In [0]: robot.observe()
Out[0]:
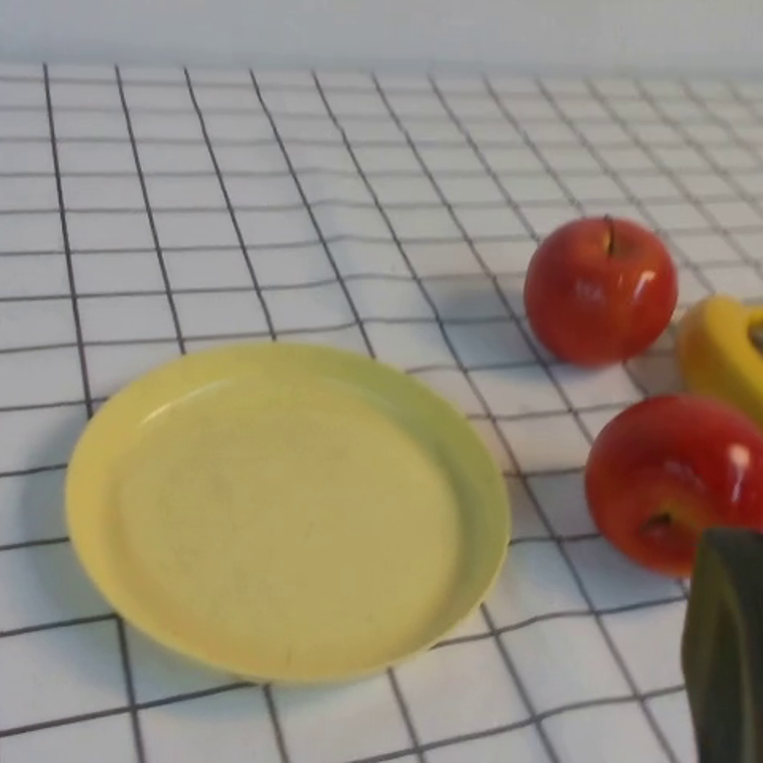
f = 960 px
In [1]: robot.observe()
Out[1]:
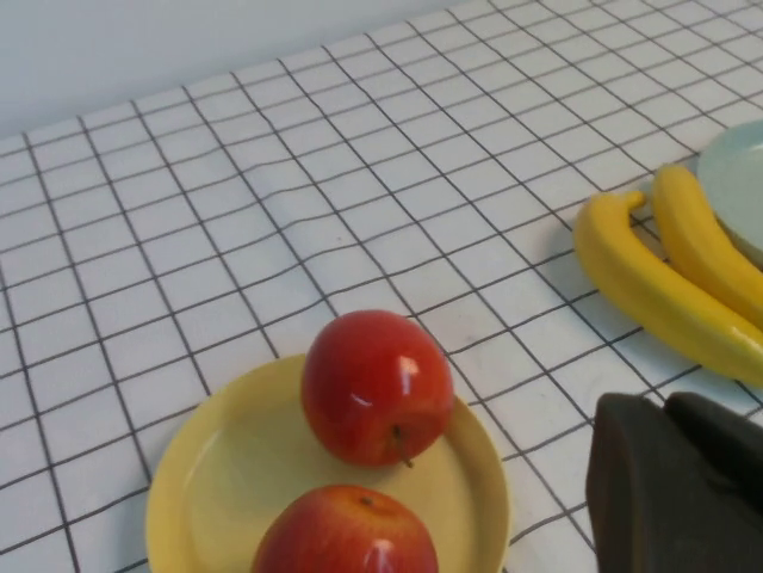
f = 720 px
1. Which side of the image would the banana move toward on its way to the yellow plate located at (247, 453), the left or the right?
left
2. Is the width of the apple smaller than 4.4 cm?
no
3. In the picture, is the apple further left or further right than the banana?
left
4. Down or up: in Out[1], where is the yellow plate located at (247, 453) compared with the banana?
down
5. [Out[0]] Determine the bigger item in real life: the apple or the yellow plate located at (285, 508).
yellow plate
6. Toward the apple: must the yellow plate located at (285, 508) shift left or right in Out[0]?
right
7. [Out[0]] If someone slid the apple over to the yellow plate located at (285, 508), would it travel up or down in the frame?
down
